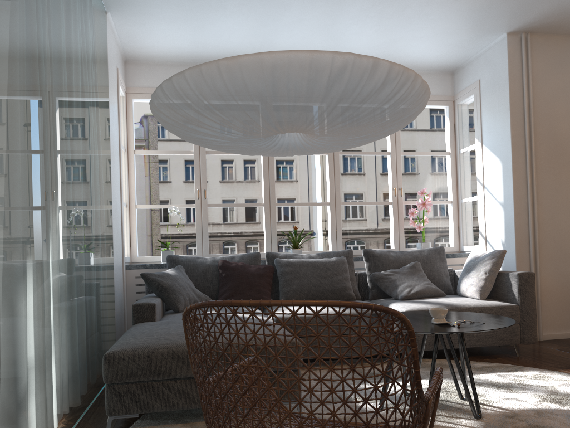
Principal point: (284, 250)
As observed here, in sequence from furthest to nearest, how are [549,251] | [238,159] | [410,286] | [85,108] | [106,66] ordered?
[238,159] → [549,251] → [410,286] → [106,66] → [85,108]

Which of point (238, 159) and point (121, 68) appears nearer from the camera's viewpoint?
point (121, 68)

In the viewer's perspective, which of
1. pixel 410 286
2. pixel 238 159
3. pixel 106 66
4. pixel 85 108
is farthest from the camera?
pixel 238 159

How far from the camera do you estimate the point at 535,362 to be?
359cm

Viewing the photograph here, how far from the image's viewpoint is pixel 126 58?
4.74 m

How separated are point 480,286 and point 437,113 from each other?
2084 inches

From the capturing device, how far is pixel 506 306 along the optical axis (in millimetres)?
3780

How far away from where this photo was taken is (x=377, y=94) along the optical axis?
2.17m

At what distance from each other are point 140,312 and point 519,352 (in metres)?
2.95

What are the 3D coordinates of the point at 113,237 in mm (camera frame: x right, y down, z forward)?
(-1339, -104, 3838)

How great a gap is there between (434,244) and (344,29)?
165ft

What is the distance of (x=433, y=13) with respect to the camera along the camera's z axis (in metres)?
4.05

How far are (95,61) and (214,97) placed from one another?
1.68 metres

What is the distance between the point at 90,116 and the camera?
313 centimetres

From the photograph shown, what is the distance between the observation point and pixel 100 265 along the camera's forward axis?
330 cm

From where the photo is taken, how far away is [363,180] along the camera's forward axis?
5464cm

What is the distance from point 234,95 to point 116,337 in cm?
247

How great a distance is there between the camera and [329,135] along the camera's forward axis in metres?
2.54

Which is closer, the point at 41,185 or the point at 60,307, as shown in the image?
the point at 41,185

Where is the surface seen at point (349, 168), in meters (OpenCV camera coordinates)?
(7.19, -9.22, 55.08)

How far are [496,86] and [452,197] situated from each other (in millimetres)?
1215

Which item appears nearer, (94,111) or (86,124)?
(86,124)

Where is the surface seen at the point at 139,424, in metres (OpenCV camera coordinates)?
(-0.73, 0.87, 2.47)
